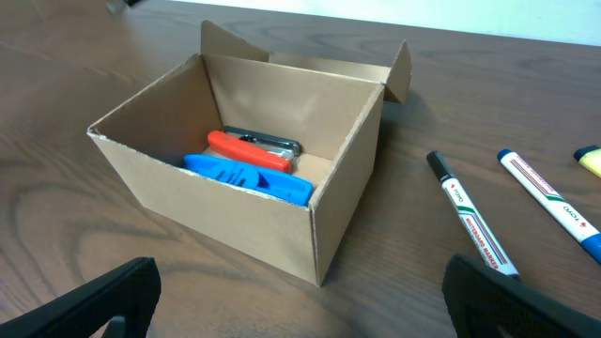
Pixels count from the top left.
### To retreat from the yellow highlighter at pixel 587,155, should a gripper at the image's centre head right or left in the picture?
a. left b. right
a

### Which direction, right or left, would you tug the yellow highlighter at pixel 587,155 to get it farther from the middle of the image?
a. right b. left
a

